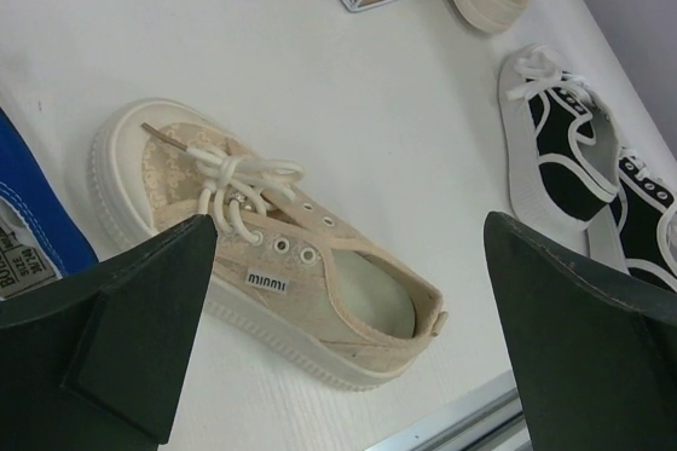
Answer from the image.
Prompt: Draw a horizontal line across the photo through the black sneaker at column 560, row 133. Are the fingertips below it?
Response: yes

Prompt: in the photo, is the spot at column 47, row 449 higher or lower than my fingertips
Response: lower

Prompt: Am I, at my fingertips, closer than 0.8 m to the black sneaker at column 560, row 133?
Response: yes

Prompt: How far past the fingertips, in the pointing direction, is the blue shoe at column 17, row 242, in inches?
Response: 1.9 in

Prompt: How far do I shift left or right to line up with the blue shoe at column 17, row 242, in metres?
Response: 0.180 m left

